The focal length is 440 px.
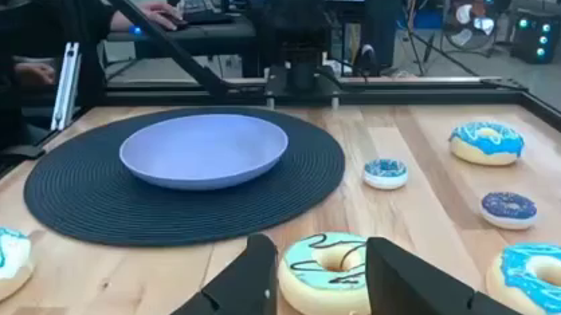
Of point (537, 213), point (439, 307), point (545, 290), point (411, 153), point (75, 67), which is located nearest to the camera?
point (439, 307)

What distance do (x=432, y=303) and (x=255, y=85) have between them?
73.3 centimetres

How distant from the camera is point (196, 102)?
74.9cm

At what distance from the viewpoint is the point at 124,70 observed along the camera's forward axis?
88.7cm

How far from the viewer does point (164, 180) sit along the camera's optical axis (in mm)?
450

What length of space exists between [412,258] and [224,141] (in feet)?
1.619

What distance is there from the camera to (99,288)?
330mm

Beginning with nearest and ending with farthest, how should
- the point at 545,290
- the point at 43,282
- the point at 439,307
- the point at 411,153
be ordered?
1. the point at 439,307
2. the point at 545,290
3. the point at 43,282
4. the point at 411,153

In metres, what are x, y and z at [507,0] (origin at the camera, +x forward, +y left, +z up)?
(4.152, -2.144, 1.475)

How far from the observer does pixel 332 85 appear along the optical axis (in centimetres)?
74.3

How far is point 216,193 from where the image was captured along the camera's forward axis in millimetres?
460

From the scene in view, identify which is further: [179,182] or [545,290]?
[179,182]

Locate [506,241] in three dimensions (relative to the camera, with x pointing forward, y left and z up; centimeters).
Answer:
(38.0, -20.0, -7.5)

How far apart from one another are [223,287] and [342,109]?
0.659 metres

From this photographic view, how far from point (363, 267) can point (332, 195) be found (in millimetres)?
159

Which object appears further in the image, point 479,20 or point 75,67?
point 479,20

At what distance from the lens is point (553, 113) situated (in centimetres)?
64.8

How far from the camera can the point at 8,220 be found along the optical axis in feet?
1.387

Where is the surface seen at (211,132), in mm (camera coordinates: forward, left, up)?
(592, 93, 34)

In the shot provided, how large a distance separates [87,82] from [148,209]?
16.34 inches

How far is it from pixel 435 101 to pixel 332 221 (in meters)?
0.419

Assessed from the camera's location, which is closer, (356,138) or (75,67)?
(356,138)

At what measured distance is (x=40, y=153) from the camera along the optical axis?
0.566 meters
